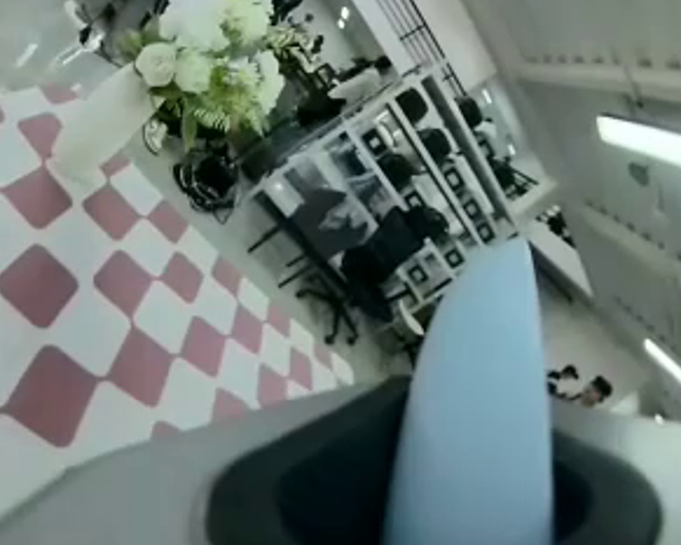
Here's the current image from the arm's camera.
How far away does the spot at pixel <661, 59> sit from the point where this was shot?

1.38 meters.

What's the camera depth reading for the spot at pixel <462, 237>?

3.49 meters.

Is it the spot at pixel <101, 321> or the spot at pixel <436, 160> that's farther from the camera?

The spot at pixel <436, 160>.

